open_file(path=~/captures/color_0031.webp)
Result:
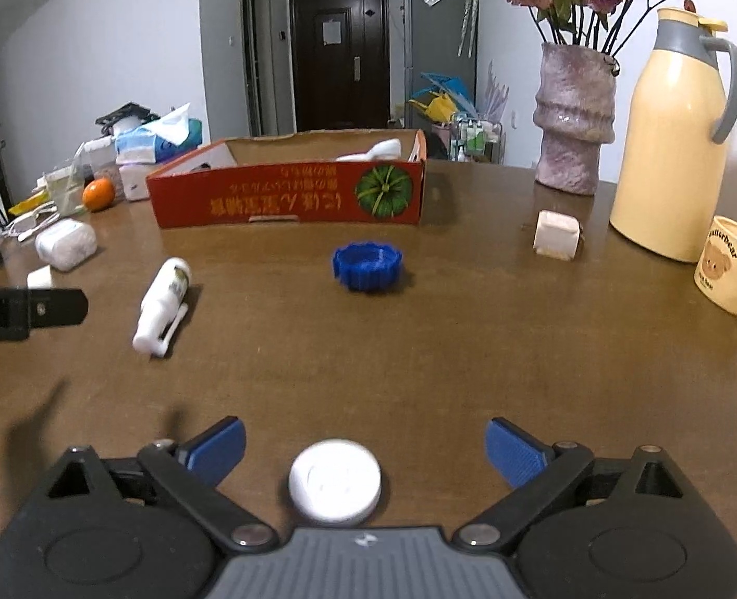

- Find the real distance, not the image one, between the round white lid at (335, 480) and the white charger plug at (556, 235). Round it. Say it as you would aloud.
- Thirty centimetres
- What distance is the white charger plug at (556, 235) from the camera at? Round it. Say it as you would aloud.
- Thirty-four centimetres
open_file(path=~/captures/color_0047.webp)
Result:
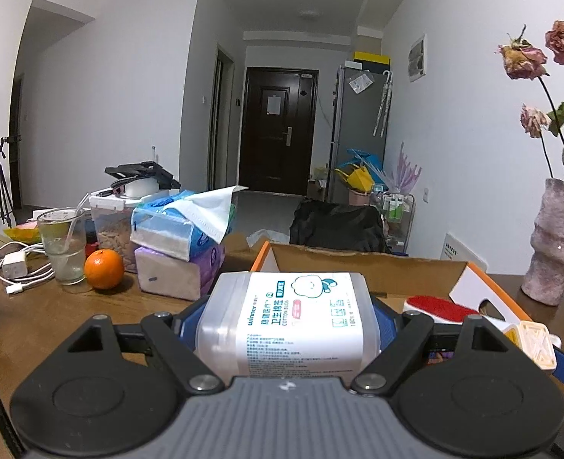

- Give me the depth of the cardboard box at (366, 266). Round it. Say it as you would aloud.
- Forty-one centimetres
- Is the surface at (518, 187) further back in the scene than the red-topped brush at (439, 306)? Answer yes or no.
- Yes
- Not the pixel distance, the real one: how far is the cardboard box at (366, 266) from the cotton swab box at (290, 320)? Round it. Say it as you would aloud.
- Thirty-three centimetres
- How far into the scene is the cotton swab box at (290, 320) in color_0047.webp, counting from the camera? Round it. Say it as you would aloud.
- Ten centimetres
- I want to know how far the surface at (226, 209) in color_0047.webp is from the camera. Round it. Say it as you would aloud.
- Thirty-nine centimetres
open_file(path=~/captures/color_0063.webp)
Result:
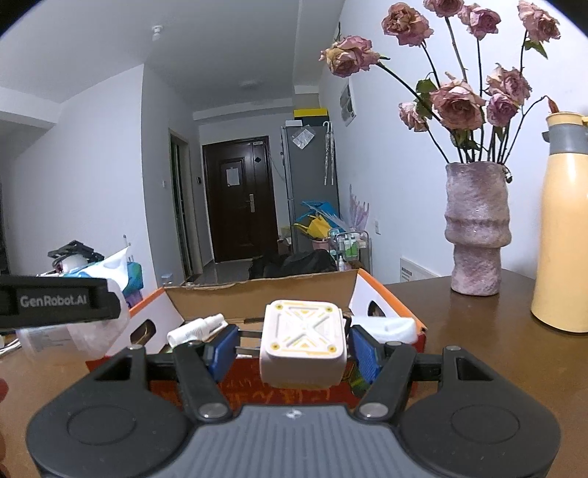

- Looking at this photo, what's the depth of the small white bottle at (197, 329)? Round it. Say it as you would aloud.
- Thirty-seven centimetres
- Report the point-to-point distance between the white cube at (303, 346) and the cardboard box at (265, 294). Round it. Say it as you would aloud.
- Thirty-one centimetres
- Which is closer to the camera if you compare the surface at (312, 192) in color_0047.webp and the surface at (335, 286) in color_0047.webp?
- The surface at (335, 286) in color_0047.webp
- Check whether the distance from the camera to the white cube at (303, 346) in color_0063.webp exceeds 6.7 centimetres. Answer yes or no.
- Yes
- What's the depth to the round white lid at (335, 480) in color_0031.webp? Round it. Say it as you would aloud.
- Fifteen centimetres
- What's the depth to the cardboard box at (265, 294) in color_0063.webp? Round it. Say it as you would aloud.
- Forty-three centimetres
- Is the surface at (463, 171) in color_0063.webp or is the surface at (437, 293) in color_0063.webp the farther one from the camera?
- The surface at (437, 293) in color_0063.webp
